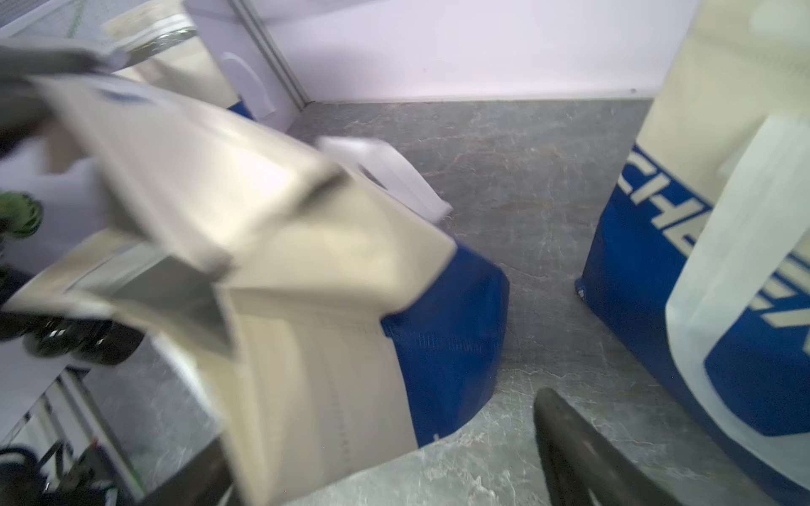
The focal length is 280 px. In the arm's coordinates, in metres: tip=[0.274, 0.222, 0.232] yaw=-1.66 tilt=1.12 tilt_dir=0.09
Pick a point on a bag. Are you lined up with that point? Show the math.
Bag: at (704, 304)
Going straight down, the gripper lands at: (486, 446)
Gap right in the image ≈ 0.134 m
Gap up in the image ≈ 0.050 m
Image right, in the arm's axes = (cos(yaw), sin(yaw)) = (cos(-1.66), sin(-1.66)) = (-0.089, -0.996)
Image up, in the arm's axes = (-sin(yaw), cos(yaw)) = (0.996, -0.089)
Move = gap right × image right + gap up × image up = 0.134 × (-0.089, -0.996) + 0.050 × (0.996, -0.089) = (0.038, -0.138) m
Target = tip + move = (0.274, 0.222) + (0.038, -0.138) = (0.312, 0.084) m
Distance to move = √(0.038² + (-0.138)²) = 0.143 m
Lined up (within 0.02 m)? 0.143 ≥ 0.02, so no
